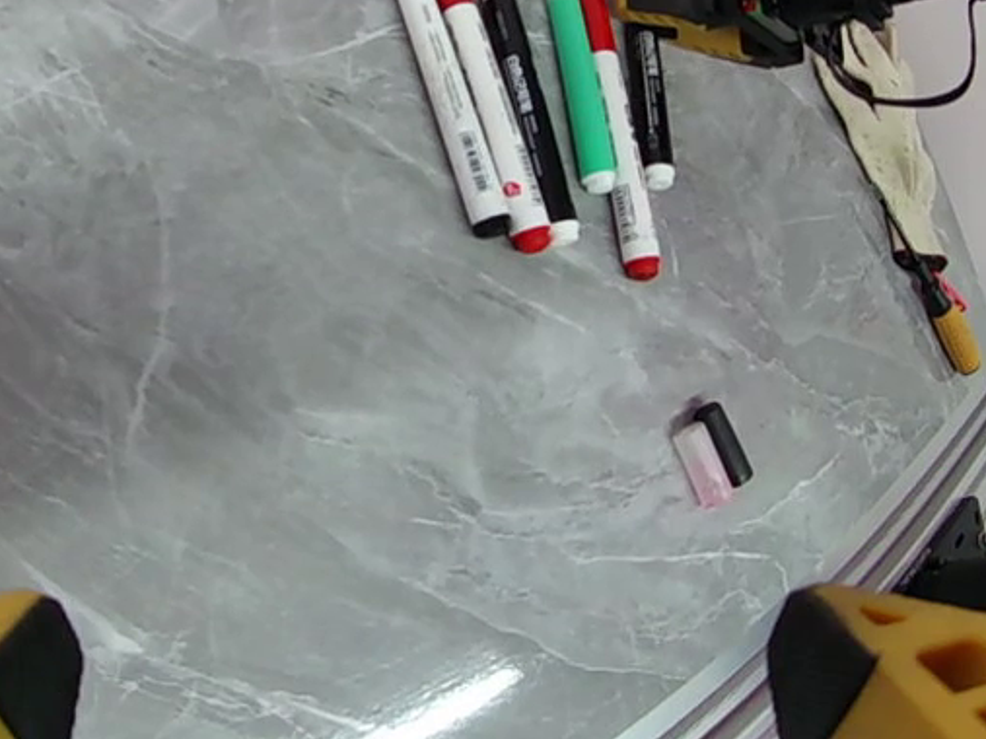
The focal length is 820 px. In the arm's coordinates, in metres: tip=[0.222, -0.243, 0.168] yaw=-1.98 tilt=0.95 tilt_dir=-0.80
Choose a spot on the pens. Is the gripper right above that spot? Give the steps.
Pens: at (491, 100)
Where the gripper would land: (183, 582)
Error right in the picture ≈ 0.102 m
Error up in the picture ≈ 0.184 m
Picture right, in the arm's axes = (cos(yaw), sin(yaw)) = (cos(-1.98), sin(-1.98)) = (-0.398, -0.917)
Picture up, in the arm's axes = (-sin(yaw), cos(yaw)) = (0.917, -0.398)
Move = error right * picture right + error up * picture up = 0.102 * (-0.398, -0.917) + 0.184 * (0.917, -0.398) = (0.128, -0.167) m
Target = tip + move = (0.222, -0.243) + (0.128, -0.167) = (0.350, -0.410) m
Distance to move = sqrt(0.128^2 + (-0.167)^2) = 0.210 m
Lined up (within 0.02 m)? 0.210 >= 0.02, so no
